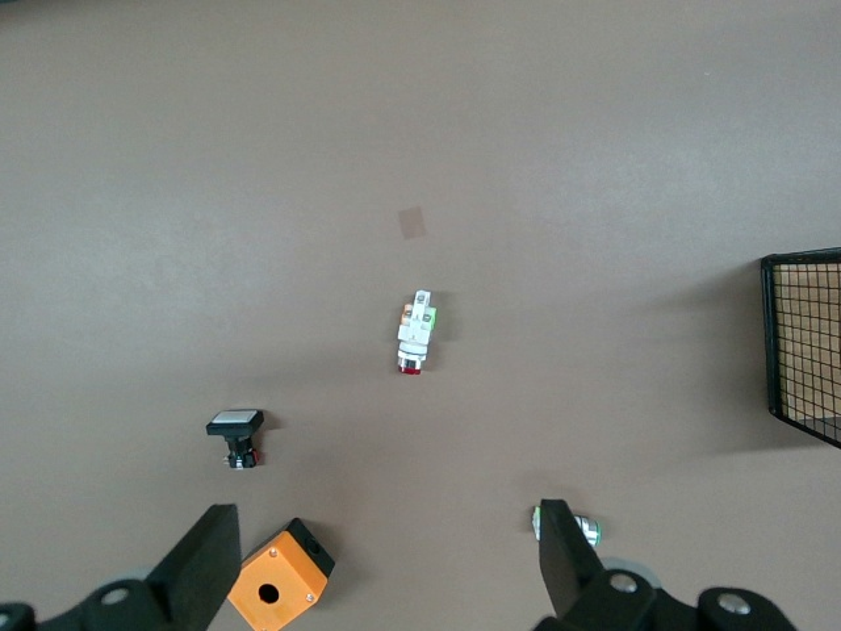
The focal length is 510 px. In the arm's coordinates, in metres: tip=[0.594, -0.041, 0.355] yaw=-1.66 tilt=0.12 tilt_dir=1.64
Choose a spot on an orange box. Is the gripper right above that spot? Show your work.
Orange box: at (276, 585)
Where the gripper would land: (455, 343)
Gap right in the picture ≈ -0.180 m
Gap up in the picture ≈ -0.235 m
Picture right, in the arm's axes = (cos(yaw), sin(yaw)) = (cos(-1.66), sin(-1.66)) = (-0.089, -0.996)
Picture up, in the arm's axes = (-sin(yaw), cos(yaw)) = (0.996, -0.089)
Move = gap right × picture right + gap up × picture up = -0.180 × (-0.089, -0.996) + (-0.235) × (0.996, -0.089) = (-0.218, 0.200) m
Target = tip + move = (0.594, -0.041) + (-0.218, 0.200) = (0.376, 0.159) m
Distance to move = √((-0.218)² + 0.200²) = 0.296 m
Lined up (within 0.02 m)? 0.296 ≥ 0.02, so no
